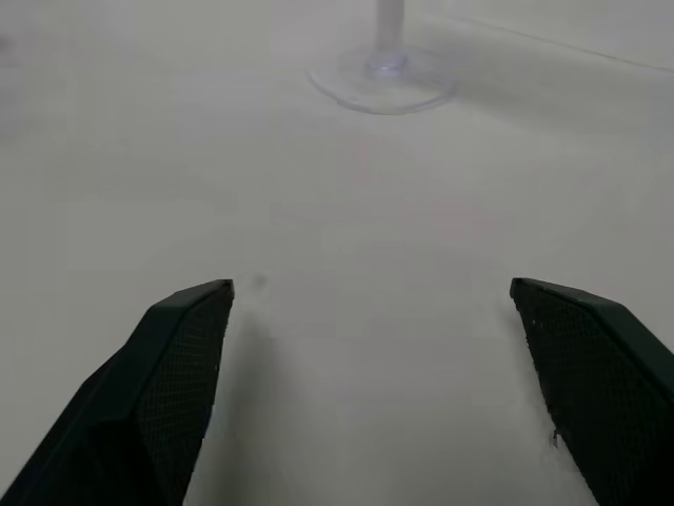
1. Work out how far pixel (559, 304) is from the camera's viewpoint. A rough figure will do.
The distance from the camera to pixel (559, 304) comes out to 8cm.
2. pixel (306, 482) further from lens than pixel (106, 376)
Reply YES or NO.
YES
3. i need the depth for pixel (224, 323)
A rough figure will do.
Pixel (224, 323) appears at a camera distance of 9cm.
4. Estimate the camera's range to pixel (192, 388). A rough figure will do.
Along the camera's viewing axis, pixel (192, 388) is 7cm out.
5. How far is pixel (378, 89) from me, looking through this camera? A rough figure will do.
The distance from the camera to pixel (378, 89) is 21cm.
